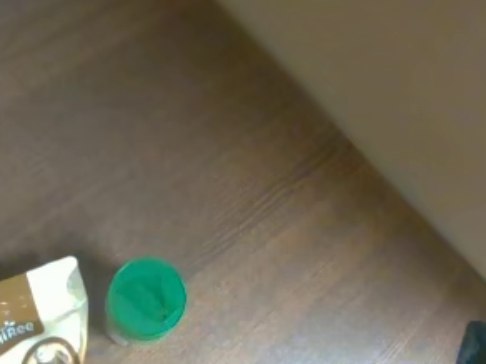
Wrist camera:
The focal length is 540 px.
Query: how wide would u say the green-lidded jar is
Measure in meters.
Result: 0.065 m
